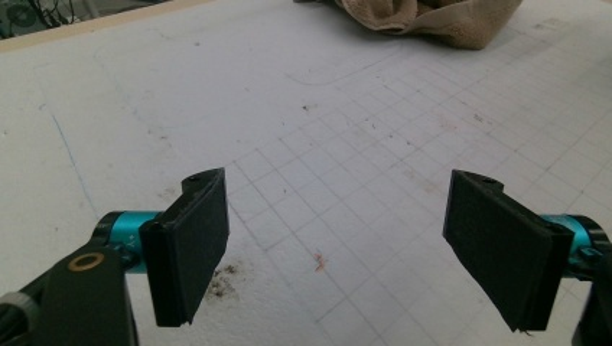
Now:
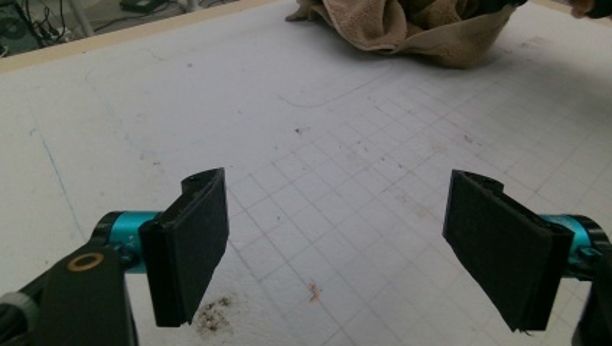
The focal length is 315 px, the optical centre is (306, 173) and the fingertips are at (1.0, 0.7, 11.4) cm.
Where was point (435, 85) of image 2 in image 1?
[445, 65]
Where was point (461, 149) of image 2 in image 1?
[471, 127]
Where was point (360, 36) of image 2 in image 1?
[369, 15]
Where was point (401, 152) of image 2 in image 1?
[410, 129]
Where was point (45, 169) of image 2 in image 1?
[55, 142]
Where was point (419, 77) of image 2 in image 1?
[429, 57]
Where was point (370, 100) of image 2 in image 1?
[378, 79]
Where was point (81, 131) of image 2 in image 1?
[90, 106]
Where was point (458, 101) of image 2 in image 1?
[469, 81]
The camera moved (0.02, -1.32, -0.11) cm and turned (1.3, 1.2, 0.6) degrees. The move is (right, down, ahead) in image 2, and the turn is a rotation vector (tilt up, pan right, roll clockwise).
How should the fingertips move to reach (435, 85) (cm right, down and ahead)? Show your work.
Match in image 1: (445, 65)
Lens distortion: small
Corrected for the turn = (445, 65) rotated by (-1.3, -1.2, -0.6) degrees = (435, 72)
Parallax in y = 72 - 85 = -13 px
Pixels from centre = 72 - 173 = -101 px
Depth = (focal length * move down - pixels from centre * move ahead) / parallax = (315 * (-1.32) - (-101) * (-0.11)) / (-13) = (-415.8 - 11.11) / (-13) = -426.91 / (-13) = 32.8 cm
Right of the camera = (x - centre x) * depth / focal length = (435 - 306) * 32.8 / 315 = 13.4 cm
Down from the camera = (y - centre y) * depth / focal length = (85 - 173) * 32.8 / 315 = -9.2 cm
Offset = (right, down, depth) - fingertips = (13.4, -9.2, 32.8) - (1.0, 0.7, 11.4) = (12.4, -9.9, 21.4) cm
Between the fingers? no
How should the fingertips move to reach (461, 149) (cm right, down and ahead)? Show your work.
Match in image 1: (471, 127)
Lens distortion: small
Corrected for the turn = (471, 127) rotated by (-1.3, -1.2, -0.6) degrees = (462, 133)
Parallax in y = 133 - 149 = -16 px
Pixels from centre = 133 - 173 = -40 px
Depth = (focal length * move down - pixels from centre * move ahead) / parallax = (315 * (-1.32) - (-40) * (-0.11)) / (-16) = (-415.8 - 4.4) / (-16) = -420.2 / (-16) = 26.3 cm
Right of the camera ≈ 13.1 cm
Down from the camera ≈ -2.0 cm
Offset = (right, down, depth) - fingertips = (13.1, -2.0, 26.3) - (1.0, 0.7, 11.4) = (12.1, -2.7, 14.9) cm
Between the fingers? no
